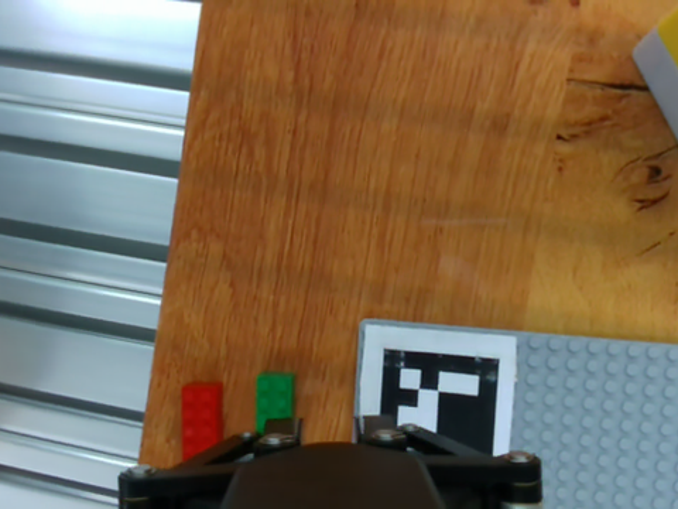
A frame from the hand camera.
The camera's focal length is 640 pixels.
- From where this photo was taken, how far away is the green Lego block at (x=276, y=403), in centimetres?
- Depth: 28.2 centimetres.
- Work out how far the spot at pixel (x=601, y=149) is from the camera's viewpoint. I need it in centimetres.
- About 27.1 centimetres from the camera.
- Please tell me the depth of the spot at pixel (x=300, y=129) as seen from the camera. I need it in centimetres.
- Roughly 28.7 centimetres from the viewpoint.
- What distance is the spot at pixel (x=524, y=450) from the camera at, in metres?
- Estimated at 0.277 metres.
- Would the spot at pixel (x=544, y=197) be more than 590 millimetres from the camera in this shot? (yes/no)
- no
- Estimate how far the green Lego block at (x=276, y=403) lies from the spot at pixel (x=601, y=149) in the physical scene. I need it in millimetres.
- 177 millimetres or so.
